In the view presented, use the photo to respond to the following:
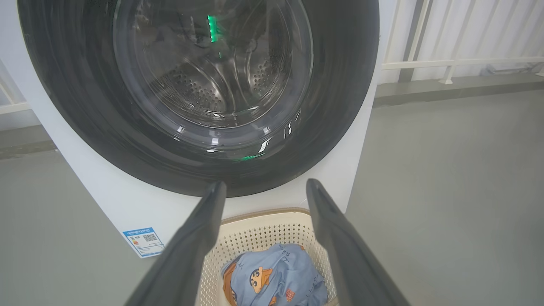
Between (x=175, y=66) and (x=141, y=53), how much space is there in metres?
0.050

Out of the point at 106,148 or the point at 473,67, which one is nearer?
the point at 106,148

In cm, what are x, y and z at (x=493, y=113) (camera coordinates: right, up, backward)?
(121.6, 19.6, -110.0)

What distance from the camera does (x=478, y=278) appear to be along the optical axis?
0.444 m

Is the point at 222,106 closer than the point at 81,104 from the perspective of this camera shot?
No

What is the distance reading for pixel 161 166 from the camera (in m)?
0.356

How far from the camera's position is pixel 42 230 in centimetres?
60.2

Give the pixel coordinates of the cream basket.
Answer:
(255, 229)

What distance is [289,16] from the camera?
0.311 meters

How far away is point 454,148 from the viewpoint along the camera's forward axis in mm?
862

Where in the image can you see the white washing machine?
[106, 200]

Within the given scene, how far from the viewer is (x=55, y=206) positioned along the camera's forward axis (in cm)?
68.6

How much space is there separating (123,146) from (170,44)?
176mm

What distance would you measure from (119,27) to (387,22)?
0.400 metres

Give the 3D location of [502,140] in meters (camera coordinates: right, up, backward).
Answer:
(1.025, 0.037, -0.888)

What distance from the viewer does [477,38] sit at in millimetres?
1188

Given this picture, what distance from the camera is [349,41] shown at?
0.302m

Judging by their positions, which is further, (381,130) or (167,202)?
(381,130)

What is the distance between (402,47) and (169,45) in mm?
1432
